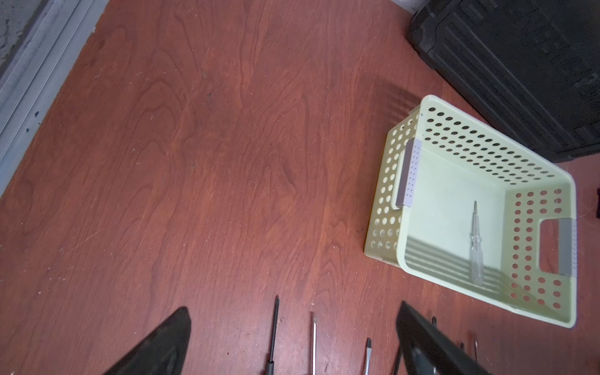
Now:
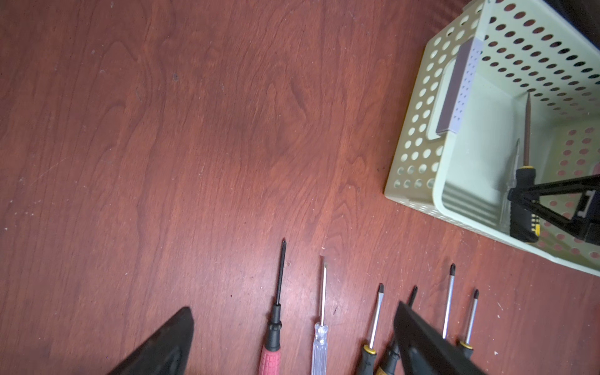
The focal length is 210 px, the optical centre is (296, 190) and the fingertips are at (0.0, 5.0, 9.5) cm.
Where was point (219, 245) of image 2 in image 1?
[219, 303]
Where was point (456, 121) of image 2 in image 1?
[409, 197]
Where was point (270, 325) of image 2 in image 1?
out of view
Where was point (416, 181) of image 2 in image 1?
[386, 243]
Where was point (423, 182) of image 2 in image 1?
[391, 244]
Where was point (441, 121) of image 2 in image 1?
[398, 197]
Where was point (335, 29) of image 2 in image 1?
[316, 125]
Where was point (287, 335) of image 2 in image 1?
out of view
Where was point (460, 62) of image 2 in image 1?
[407, 153]
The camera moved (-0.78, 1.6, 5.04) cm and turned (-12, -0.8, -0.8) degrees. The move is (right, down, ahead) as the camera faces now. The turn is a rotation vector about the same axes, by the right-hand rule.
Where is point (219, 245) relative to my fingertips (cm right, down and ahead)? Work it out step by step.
In image 1: (219, 303)
Lens distortion: small
Without the rotation = (219, 303) rotated by (12, 0.8, 0.8) degrees = (227, 250)
Disparity in x = 227 - 219 = 8 px, too small to triangulate
Depth by eye: about 21.9 cm
Right of the camera: about -8.0 cm
Down from the camera: about 5.3 cm
Offset = (right, down, depth) - fingertips = (-8.0, 5.3, 21.9) - (0.0, 5.0, 9.5) = (-8.0, 0.3, 12.4) cm
Between the fingers? no
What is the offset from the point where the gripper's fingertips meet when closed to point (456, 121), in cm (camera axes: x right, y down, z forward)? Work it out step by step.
In image 1: (409, 197)
Lens distortion: small
Without the rotation = (409, 197) rotated by (12, 0.8, 0.8) degrees = (415, 154)
Disparity in x = 415 - 456 = -41 px
Pixels from centre = 415 - 296 = 119 px
Depth = (focal length * move right - pixels from centre * move ahead) / disparity = (210 * (-0.78) - 119 * 5.04) / (-41) = (-163.8 - 599.76) / (-41) = -763.56 / (-41) = 18.6 cm
Right of the camera: about 14.2 cm
Down from the camera: about -5.7 cm
Offset = (right, down, depth) - fingertips = (14.2, -5.7, 18.6) - (0.0, 5.0, 9.5) = (14.2, -10.7, 9.1) cm
Between the fingers? no
